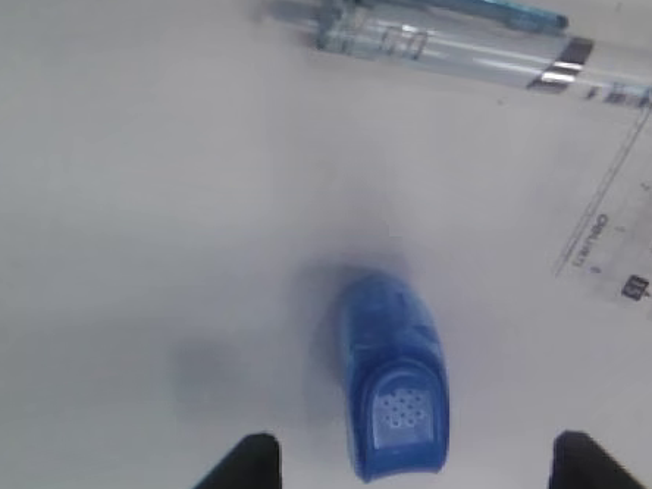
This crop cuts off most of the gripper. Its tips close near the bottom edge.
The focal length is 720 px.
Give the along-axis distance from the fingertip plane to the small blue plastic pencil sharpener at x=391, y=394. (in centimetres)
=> 1.4 centimetres
